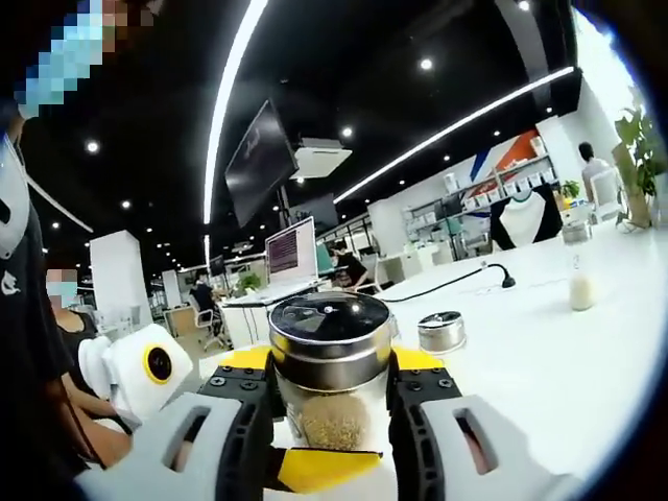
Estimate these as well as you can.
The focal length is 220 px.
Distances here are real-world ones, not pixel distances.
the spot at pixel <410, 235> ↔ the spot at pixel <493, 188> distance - 2.5 meters.
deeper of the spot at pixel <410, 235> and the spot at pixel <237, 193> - The spot at pixel <410, 235>.
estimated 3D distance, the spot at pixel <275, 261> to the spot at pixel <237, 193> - 0.4 meters.
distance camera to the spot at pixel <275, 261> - 1.0 meters.
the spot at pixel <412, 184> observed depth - 5.5 meters.
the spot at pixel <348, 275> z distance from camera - 2.5 meters.
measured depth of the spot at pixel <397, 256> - 3.7 meters.
